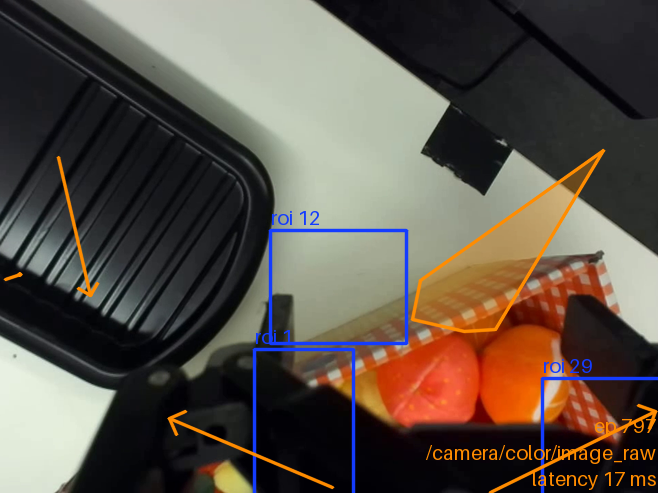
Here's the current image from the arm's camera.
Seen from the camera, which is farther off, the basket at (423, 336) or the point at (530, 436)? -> the basket at (423, 336)
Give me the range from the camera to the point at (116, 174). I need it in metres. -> It's roughly 0.284 m from the lens.
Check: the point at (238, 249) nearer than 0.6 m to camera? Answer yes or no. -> Yes.
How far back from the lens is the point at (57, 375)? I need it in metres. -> Close to 0.301 m.
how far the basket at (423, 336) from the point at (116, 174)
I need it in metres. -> ~0.191 m
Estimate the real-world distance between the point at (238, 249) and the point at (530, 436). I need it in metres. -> Roughly 0.205 m.
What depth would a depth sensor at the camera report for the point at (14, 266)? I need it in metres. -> It's roughly 0.285 m from the lens.
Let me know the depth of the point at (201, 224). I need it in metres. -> 0.297 m.
